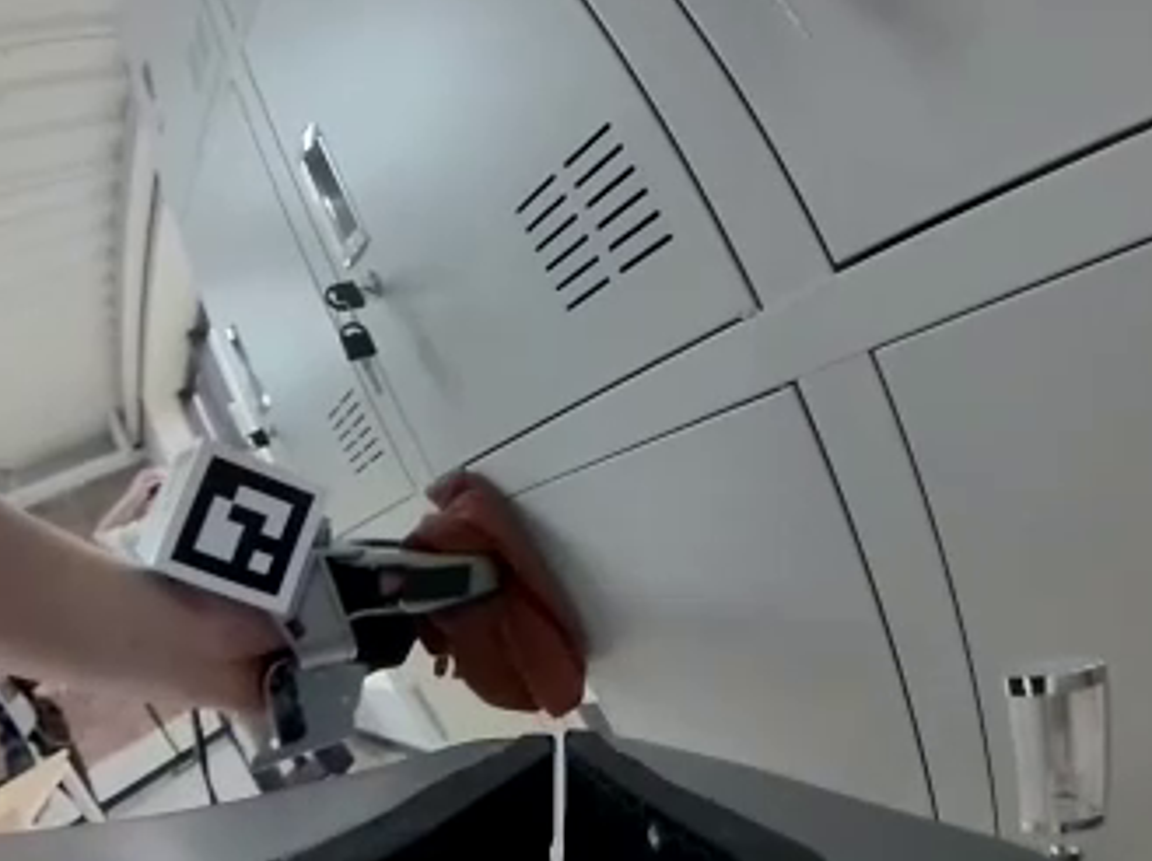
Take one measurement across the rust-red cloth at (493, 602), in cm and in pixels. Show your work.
Actual size ≈ 8.9 cm
Edge pixels: (424, 643), (548, 571)
Size in the image = √((548 − 424)² + (643 − 571)²) = 143 px
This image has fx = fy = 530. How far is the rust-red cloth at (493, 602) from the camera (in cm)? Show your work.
Distance = focal length × actual size / size in the image = 530 × 8.9 / 143 = 33.0 cm
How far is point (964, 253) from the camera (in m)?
0.13
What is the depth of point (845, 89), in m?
0.14
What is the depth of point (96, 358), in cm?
251.2
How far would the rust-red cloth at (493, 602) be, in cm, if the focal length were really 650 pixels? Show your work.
Distance = focal length × actual size / size in the image = 650 × 8.9 / 143 = 40.5 cm
